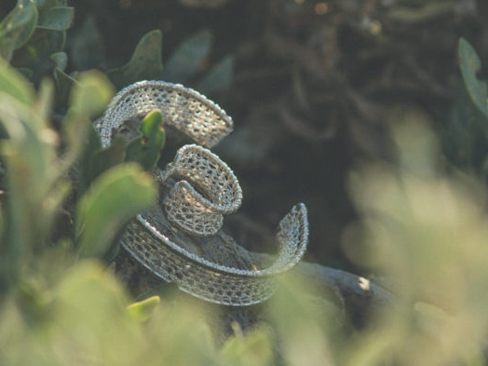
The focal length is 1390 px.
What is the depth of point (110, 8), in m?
0.503
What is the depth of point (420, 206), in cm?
28.5
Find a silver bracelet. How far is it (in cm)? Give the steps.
Location: (196, 199)
Edge pixels: (142, 82), (246, 305)
Apparent size = √((246 − 142)² + (305 − 82)²) = 246 px
Real size ≈ 7.0 cm
Distance = focal length × real size ÷ apparent size = 1390 × 7.0 ÷ 246 = 39.6 cm
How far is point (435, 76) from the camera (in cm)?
51.6
